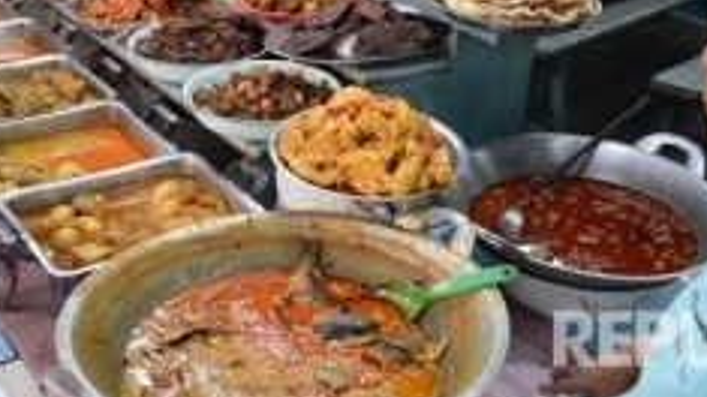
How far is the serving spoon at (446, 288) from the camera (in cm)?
176.7
